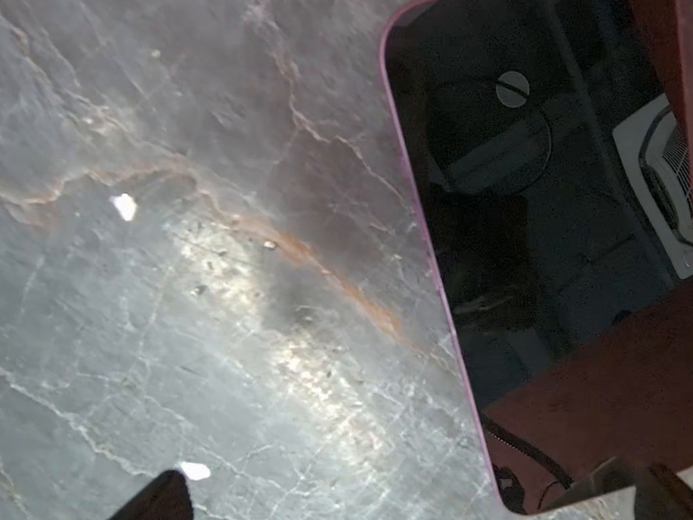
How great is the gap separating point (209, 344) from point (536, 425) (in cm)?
9.9

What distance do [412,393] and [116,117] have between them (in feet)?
0.356

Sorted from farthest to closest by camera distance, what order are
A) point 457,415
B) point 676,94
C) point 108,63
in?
point 457,415 > point 108,63 > point 676,94

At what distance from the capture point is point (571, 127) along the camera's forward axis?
0.105m

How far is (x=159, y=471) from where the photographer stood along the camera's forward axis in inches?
6.15

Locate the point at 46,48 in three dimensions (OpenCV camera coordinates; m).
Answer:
(-0.072, -0.049, 0.120)

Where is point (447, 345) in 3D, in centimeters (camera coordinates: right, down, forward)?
(3.1, 2.4, 13.6)

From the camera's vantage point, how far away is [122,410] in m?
0.150

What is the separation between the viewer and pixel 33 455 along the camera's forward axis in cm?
15.8

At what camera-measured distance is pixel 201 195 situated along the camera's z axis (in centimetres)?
12.8

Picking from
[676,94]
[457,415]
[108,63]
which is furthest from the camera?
[457,415]

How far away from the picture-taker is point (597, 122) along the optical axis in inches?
4.09

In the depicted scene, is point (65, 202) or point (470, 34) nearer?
point (470, 34)

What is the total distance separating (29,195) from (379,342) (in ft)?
0.329

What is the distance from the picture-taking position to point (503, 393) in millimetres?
130

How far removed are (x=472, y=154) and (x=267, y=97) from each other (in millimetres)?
54

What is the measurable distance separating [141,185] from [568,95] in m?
0.112

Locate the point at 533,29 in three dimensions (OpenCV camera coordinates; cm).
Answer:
(4.4, -5.1, 9.9)

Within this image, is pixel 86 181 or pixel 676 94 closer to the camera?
pixel 676 94

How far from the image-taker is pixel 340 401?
144 millimetres

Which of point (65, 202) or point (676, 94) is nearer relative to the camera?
point (676, 94)

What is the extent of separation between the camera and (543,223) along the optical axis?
0.113 metres

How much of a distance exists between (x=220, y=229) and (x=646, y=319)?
0.399 ft
